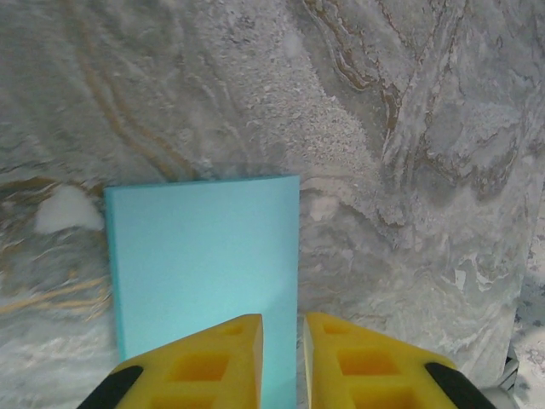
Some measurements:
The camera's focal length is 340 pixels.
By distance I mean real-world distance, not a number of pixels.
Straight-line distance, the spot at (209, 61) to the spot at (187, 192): 0.057 metres.
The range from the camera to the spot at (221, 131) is 0.154 metres.
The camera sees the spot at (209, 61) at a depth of 0.144 metres.
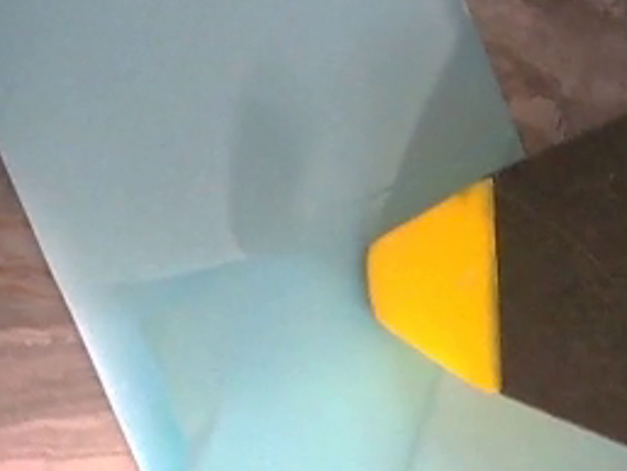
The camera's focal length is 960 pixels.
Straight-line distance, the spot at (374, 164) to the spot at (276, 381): 0.046 metres.
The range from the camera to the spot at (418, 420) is 0.195 metres.
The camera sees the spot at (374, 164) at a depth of 0.191 metres.
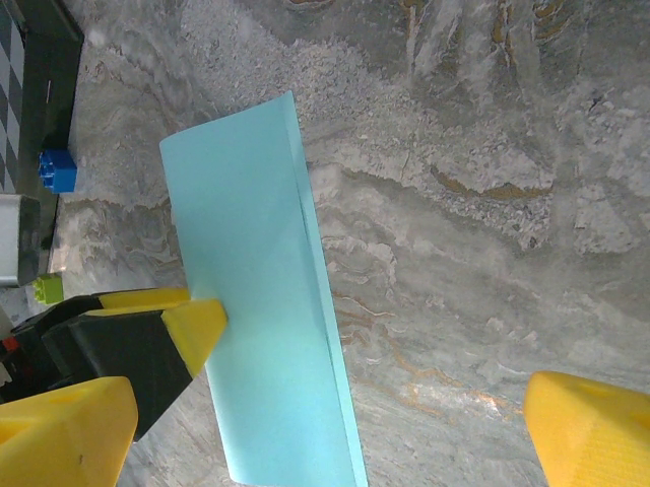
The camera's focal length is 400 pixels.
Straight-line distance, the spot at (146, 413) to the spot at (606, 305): 0.180 metres.
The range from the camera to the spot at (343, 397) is 0.187 metres.
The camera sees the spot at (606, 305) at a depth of 0.113 metres.
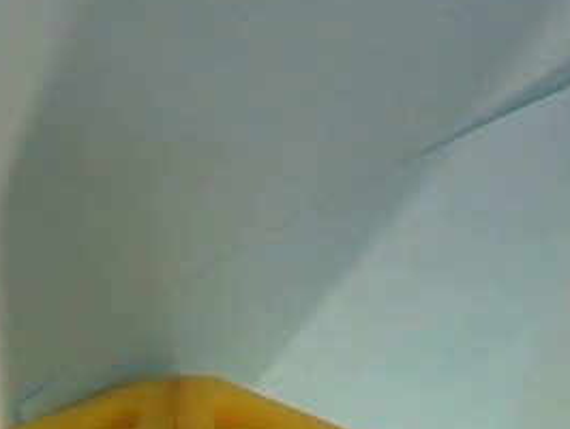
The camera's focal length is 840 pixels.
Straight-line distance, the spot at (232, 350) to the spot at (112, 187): 0.027 metres.
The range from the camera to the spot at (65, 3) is 0.073 metres.
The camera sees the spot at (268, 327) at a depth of 0.101 metres.
